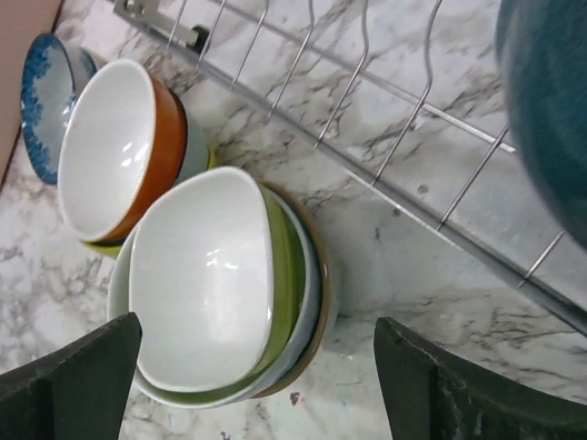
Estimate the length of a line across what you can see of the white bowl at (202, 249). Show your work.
True span: about 10.3 cm
Opposite edges: (201, 173), (201, 391)
Span in pixels = 391 - 173 = 218 px
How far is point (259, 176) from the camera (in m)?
0.314
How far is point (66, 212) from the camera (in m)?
0.301
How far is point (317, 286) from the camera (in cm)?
20.5
